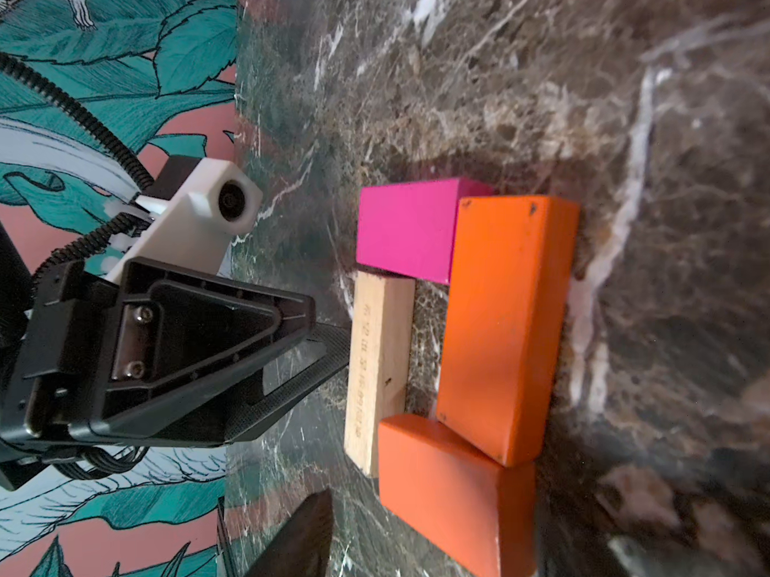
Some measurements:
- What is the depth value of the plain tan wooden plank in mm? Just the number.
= 138
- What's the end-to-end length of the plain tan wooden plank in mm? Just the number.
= 73
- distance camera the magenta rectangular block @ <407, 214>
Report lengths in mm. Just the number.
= 122
